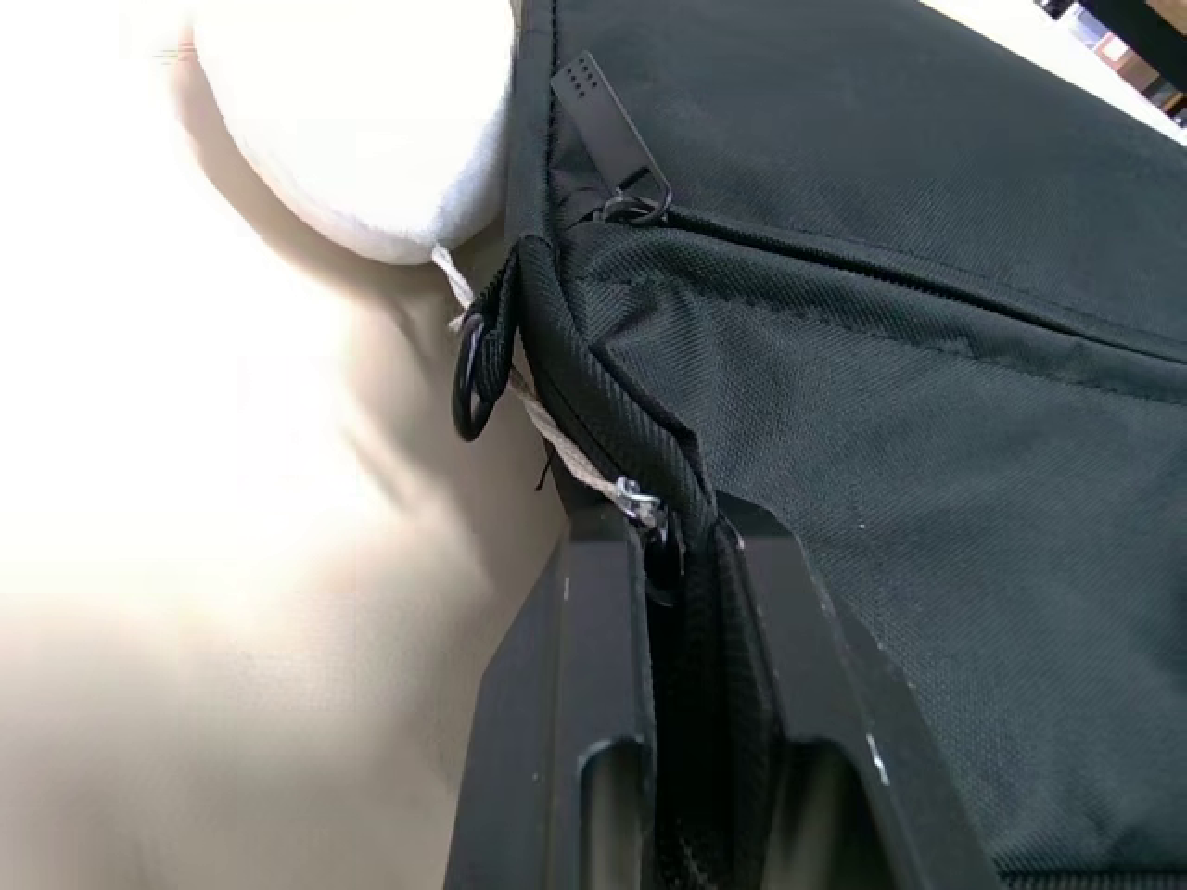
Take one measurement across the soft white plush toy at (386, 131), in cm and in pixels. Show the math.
True size ~ 5.1 cm
Edges: (230, 131), (505, 131)
Size in the image = 505 - 230 = 275 px
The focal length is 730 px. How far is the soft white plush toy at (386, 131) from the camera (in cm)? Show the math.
Depth = focal length * true size / size in the image = 730 * 5.1 / 275 = 13.5 cm
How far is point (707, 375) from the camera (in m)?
0.112
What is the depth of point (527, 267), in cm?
10.6
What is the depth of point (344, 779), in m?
0.098
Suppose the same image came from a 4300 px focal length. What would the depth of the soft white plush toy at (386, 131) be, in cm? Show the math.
Depth = focal length * true size / size in the image = 4300 * 5.1 / 275 = 79.7 cm
